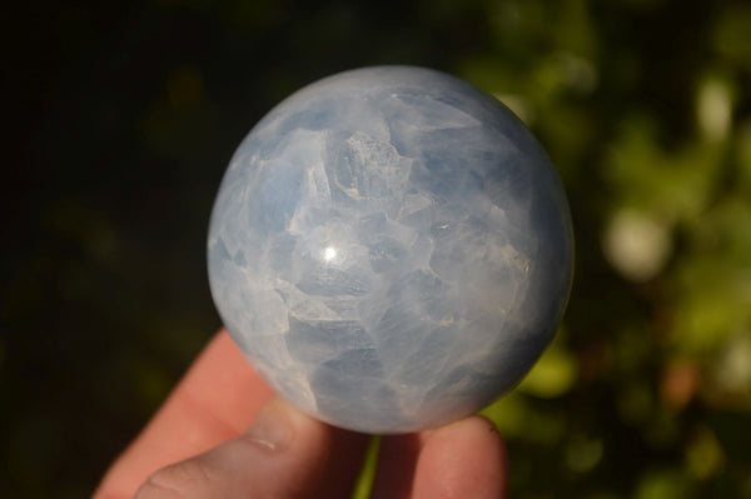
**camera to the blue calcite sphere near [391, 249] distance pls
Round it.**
19 cm

